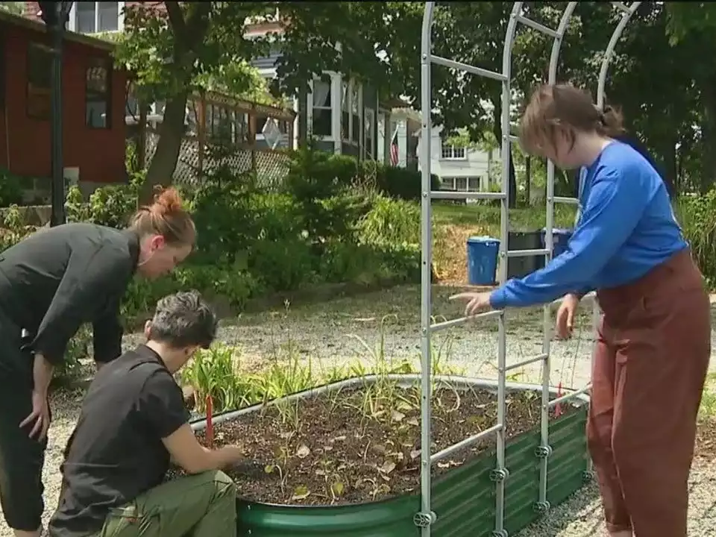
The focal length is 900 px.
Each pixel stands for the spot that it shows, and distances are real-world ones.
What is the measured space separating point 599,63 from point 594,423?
1317 centimetres

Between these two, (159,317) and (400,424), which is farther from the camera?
(400,424)

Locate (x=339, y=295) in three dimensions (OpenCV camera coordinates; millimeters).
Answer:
(-236, 349, 11500)

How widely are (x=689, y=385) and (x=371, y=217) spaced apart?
493 inches

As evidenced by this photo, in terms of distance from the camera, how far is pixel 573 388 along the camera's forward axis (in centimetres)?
540

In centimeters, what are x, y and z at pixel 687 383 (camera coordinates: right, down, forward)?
(88, 31, 245)

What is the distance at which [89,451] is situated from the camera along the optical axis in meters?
2.47

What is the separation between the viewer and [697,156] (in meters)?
21.5

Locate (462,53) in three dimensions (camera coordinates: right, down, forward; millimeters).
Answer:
(850, -1761, 7388)

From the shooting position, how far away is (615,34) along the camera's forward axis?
4.00 metres

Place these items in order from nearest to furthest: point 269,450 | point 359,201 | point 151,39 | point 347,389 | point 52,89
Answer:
point 52,89
point 151,39
point 269,450
point 347,389
point 359,201

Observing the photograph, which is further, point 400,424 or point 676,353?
point 400,424

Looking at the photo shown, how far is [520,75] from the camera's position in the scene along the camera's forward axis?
1540cm

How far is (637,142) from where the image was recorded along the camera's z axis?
2.80 m

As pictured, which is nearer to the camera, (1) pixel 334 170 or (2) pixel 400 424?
(2) pixel 400 424

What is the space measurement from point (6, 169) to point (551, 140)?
1091 cm

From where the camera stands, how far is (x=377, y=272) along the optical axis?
12458mm

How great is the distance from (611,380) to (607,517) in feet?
1.58

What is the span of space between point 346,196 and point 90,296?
1020cm

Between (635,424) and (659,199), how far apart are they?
614 millimetres

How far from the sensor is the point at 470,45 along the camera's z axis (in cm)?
455

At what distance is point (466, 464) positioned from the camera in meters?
3.07

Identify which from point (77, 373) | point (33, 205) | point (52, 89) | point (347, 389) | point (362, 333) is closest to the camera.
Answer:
point (52, 89)
